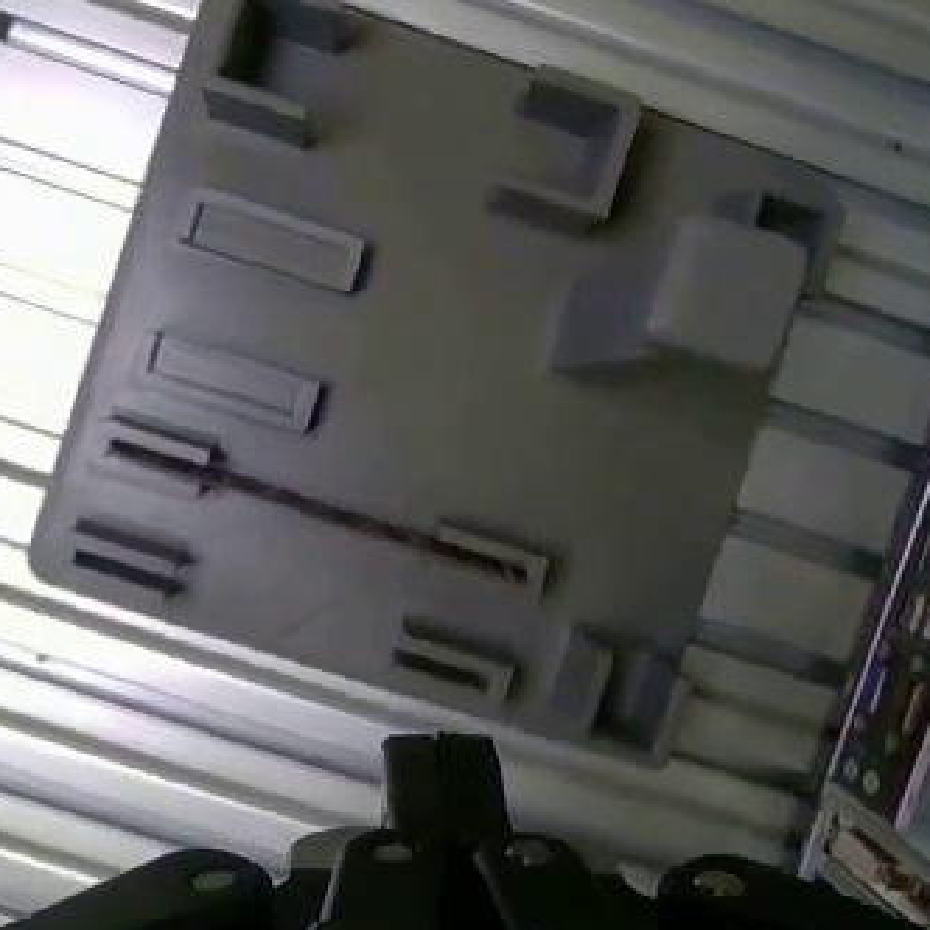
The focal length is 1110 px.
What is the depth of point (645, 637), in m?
0.368
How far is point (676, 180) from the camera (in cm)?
36.3
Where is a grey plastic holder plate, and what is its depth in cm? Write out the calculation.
Pixel: (329, 460)
Endpoints: (123, 270), (743, 462)
Apparent size = sqrt((743 - 123)^2 + (462 - 270)^2) = 649 px
Physical size ≈ 21.4 cm
Depth = focal length * physical size / apparent size = 1110 * 21.4 / 649 = 36.6 cm
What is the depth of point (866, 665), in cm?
36.7
